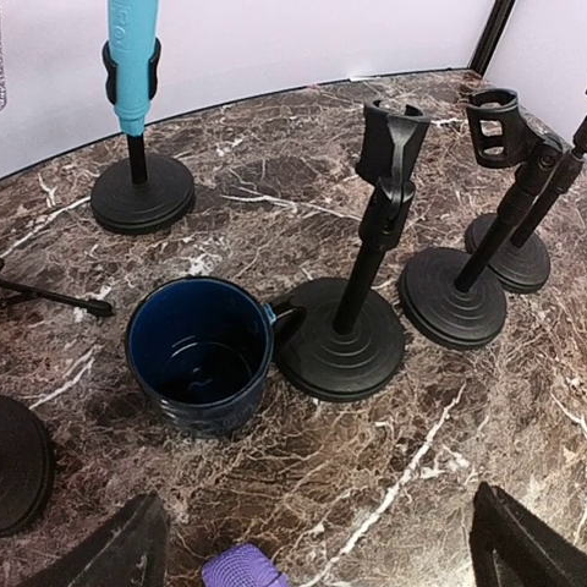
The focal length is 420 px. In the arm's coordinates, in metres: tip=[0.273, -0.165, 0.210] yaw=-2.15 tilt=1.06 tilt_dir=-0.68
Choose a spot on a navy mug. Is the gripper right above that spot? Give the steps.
Navy mug: at (199, 355)
Where the gripper would land: (270, 545)
Error right in the picture ≈ -0.059 m
Error up in the picture ≈ 0.132 m
Picture right, in the arm's axes = (cos(yaw), sin(yaw)) = (cos(-2.15), sin(-2.15)) = (-0.547, -0.837)
Picture up, in the arm's axes = (-sin(yaw), cos(yaw)) = (0.837, -0.547)
Move = error right × picture right + error up × picture up = -0.059 × (-0.547, -0.837) + 0.132 × (0.837, -0.547) = (0.143, -0.023) m
Target = tip + move = (0.273, -0.165) + (0.143, -0.023) = (0.416, -0.188) m
Length of the move = √(0.143² + (-0.023)²) = 0.145 m
Lined up (within 0.02 m)? 0.145 ≥ 0.02, so no
